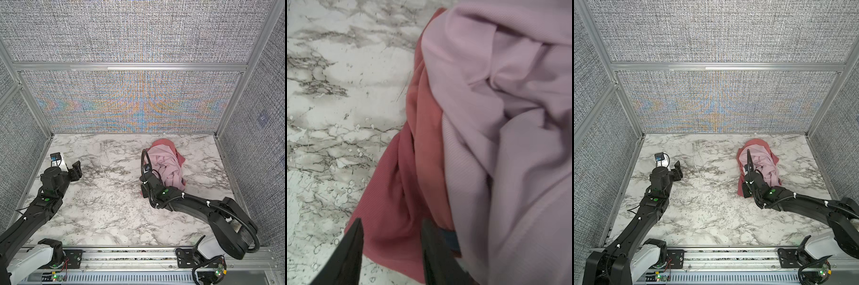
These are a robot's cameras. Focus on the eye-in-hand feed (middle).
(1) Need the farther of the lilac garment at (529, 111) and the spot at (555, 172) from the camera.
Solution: The lilac garment at (529, 111)
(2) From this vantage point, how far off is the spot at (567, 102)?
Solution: 0.146 metres
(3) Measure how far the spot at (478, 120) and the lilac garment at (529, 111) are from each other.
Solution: 0.038 metres
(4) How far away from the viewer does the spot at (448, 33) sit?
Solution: 0.151 metres
